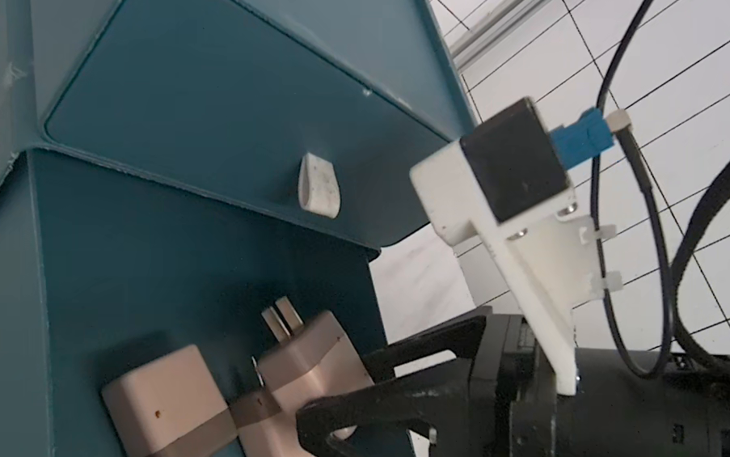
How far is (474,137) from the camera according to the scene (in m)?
0.17

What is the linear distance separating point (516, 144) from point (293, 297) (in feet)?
0.57

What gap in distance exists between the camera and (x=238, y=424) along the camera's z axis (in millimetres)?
231

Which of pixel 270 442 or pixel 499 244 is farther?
pixel 270 442

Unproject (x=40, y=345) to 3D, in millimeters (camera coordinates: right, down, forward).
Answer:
(-95, 32, 149)

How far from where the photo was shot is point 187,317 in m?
0.25

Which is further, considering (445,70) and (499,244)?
(445,70)

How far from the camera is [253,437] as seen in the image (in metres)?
0.23

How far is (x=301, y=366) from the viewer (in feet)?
0.70

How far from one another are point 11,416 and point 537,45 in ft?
2.79

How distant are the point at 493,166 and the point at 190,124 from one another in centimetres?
9.8

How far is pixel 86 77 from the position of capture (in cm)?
15.4

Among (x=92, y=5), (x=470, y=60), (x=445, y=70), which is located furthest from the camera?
(x=470, y=60)

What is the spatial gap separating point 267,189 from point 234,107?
0.162ft

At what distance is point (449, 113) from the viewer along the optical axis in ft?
0.83

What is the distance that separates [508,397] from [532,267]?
0.04 m

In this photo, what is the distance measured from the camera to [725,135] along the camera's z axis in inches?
27.59

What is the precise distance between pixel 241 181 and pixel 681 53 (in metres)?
0.71

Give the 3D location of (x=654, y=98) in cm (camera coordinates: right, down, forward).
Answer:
(36.7, -15.0, 75.4)

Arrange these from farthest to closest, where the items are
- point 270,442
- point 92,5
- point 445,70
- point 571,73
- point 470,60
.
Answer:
point 470,60 > point 571,73 > point 445,70 > point 270,442 > point 92,5

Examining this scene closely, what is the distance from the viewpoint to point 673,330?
0.18m

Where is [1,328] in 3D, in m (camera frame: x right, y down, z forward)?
(-0.120, 0.031, 0.168)

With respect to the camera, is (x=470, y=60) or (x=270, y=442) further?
(x=470, y=60)
